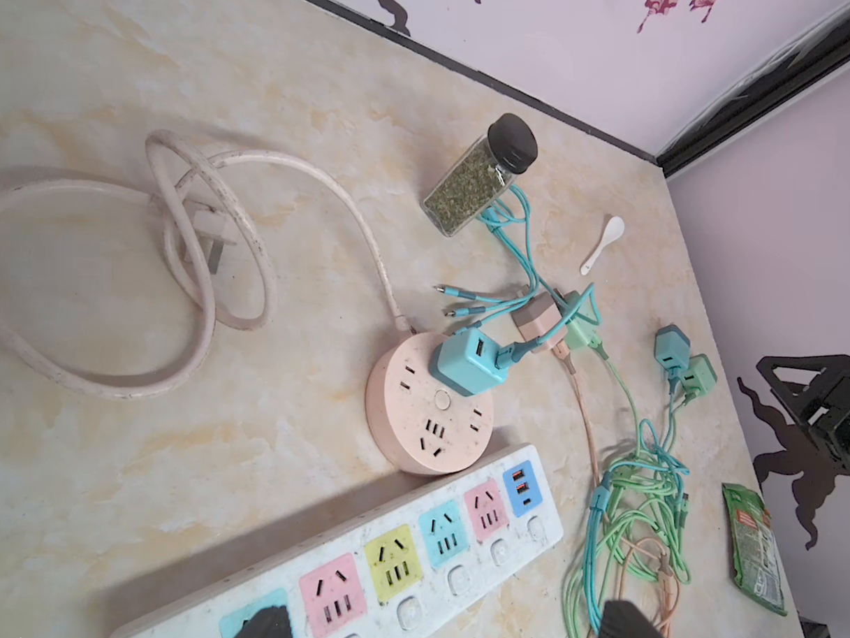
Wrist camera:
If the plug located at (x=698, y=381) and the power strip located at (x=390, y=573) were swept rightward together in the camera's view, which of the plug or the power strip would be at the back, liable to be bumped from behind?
The power strip.
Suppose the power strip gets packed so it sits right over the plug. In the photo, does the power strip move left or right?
Right.
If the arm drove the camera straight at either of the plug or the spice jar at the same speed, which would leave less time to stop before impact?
The spice jar.
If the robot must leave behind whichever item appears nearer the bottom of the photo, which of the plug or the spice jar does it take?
The spice jar.
